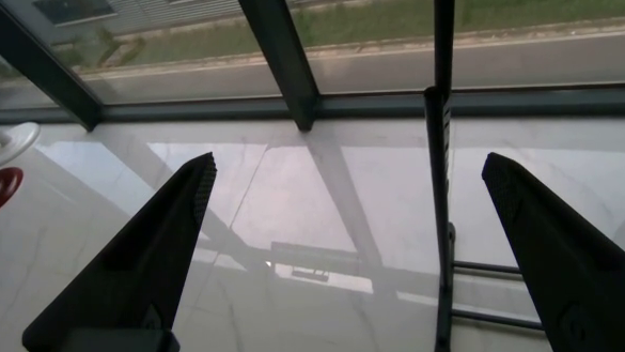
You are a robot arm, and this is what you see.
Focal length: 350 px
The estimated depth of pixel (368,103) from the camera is one hundred fifty centimetres.
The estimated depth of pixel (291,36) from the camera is one hundred thirty-three centimetres.
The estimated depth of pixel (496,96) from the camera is one hundred thirty centimetres.
